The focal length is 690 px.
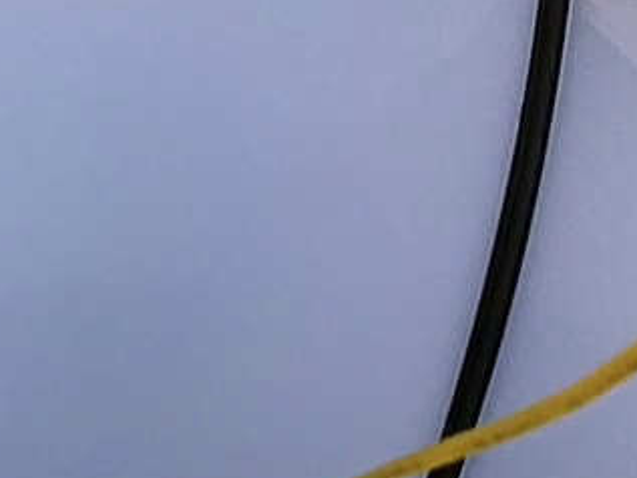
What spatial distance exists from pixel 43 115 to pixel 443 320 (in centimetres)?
51.5

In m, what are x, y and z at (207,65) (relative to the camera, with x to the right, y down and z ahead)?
(-0.082, -0.136, 0.520)

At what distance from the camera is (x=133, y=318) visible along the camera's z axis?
518mm

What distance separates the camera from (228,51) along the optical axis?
530 millimetres

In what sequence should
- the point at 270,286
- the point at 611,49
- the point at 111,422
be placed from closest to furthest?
the point at 111,422 → the point at 270,286 → the point at 611,49

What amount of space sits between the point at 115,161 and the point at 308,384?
0.301m

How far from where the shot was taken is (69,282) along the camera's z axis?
47.6 centimetres

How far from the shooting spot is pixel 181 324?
21.69 inches

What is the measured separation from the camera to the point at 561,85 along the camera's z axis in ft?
2.656

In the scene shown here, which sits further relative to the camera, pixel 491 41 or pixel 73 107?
pixel 491 41

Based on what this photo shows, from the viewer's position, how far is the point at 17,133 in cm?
42.9

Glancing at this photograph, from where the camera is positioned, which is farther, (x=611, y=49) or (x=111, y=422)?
(x=611, y=49)

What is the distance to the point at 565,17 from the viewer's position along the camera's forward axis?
80.5 centimetres

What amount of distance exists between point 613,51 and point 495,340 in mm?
376

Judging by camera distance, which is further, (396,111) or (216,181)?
(396,111)

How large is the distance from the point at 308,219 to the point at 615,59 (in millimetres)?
436

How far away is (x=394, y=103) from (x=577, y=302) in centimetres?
31.8

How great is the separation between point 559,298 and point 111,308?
52.4 centimetres

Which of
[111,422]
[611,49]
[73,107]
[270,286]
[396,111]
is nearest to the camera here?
[73,107]

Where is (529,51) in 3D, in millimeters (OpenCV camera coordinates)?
(267, -233, 817)

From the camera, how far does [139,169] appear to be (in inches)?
19.59

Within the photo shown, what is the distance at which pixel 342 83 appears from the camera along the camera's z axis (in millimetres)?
618

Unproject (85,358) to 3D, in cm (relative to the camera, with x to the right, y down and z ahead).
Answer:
(-17.6, 9.0, 49.6)
